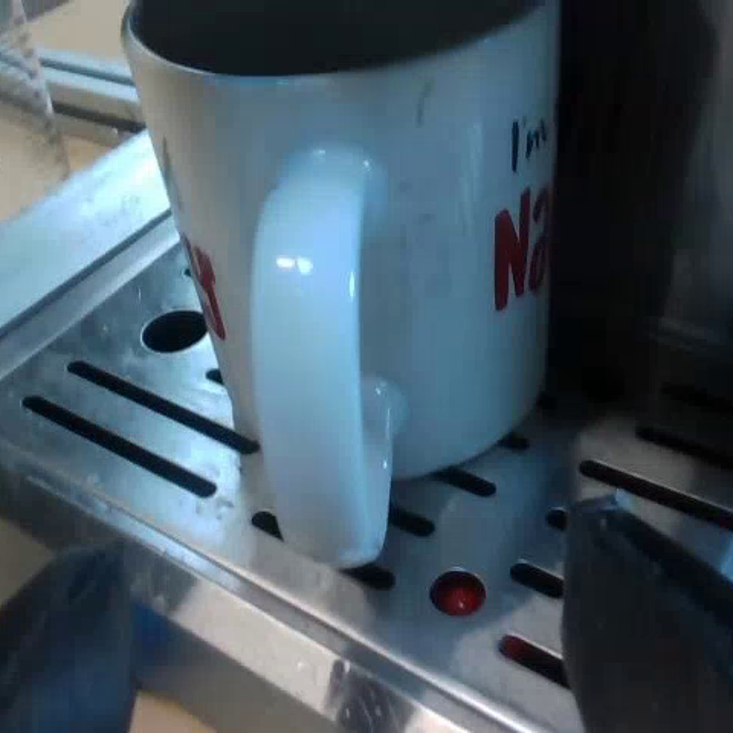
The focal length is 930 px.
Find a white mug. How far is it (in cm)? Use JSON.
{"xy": [355, 153], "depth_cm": 15.3}
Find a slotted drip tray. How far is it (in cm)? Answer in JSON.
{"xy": [107, 439], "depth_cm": 23.0}
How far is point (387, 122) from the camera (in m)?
0.15
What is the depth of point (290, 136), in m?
0.15
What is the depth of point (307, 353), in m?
0.14
